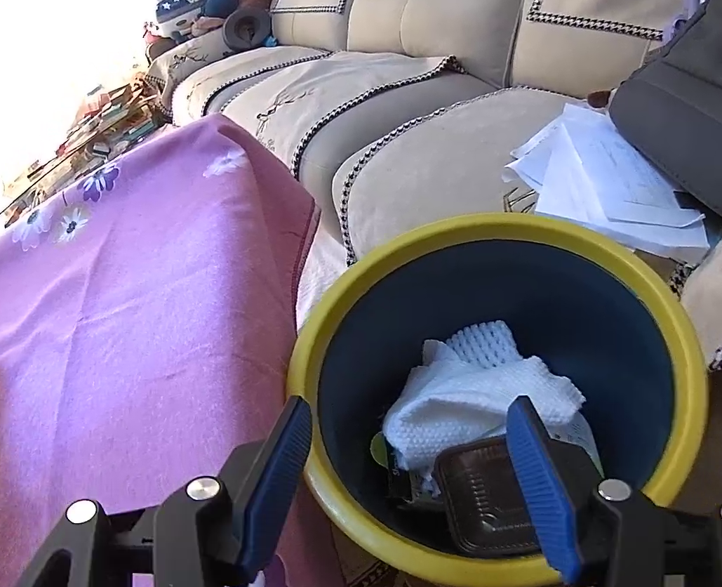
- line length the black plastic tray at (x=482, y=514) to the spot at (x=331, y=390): 4.7 in.
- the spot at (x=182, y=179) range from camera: 13.6 in.
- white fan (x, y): Not visible.
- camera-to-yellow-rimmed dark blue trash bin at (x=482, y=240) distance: 11.2 in.
